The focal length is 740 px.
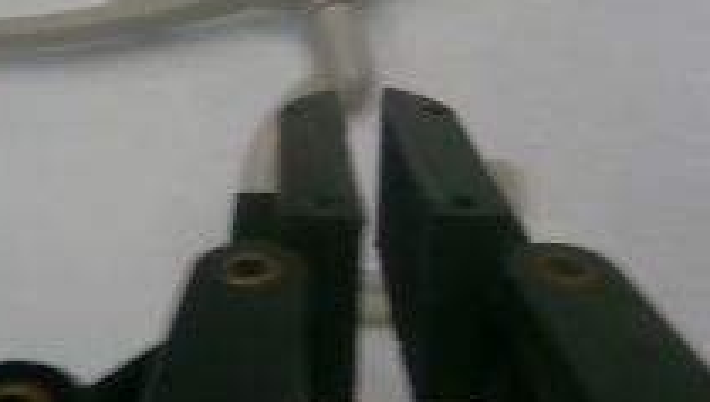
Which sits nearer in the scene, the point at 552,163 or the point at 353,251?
the point at 353,251

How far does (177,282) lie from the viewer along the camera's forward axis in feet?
0.604

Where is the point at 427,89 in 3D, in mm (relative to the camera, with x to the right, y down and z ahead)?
(18, -29, 189)

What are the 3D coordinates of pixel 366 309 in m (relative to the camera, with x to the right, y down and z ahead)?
(0.002, 0.024, 0.172)

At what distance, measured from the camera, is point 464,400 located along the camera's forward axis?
0.082 m

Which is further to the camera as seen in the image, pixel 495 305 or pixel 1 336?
pixel 1 336

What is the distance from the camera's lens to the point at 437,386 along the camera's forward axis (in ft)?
0.268

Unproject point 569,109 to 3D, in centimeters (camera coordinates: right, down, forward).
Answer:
(5.2, -2.2, 18.1)

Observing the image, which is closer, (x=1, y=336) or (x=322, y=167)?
(x=322, y=167)

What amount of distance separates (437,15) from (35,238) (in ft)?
0.407

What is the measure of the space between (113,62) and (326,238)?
0.154m

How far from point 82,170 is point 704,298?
0.155m

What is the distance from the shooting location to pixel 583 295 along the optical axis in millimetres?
71

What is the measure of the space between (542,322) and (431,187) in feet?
0.065

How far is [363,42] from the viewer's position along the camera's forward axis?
0.194m

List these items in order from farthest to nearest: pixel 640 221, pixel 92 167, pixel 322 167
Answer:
pixel 92 167 → pixel 640 221 → pixel 322 167

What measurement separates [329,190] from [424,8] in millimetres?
128

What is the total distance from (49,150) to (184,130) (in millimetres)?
41

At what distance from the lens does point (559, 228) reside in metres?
0.173

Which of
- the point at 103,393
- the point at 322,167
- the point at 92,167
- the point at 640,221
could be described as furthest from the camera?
the point at 92,167

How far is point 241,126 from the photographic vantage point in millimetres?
195

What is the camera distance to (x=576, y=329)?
0.066 metres

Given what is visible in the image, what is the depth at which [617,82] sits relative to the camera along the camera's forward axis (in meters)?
0.181
